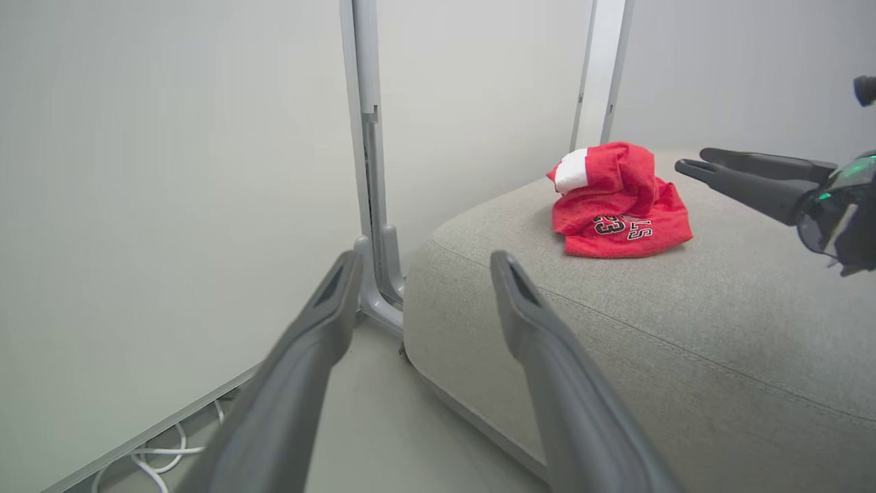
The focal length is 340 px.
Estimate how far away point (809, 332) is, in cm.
27.5
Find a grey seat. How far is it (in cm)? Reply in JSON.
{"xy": [725, 331], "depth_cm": 29.0}
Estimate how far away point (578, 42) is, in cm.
125.9
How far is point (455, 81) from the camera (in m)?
0.819
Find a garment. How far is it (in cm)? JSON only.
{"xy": [619, 207], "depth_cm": 40.2}
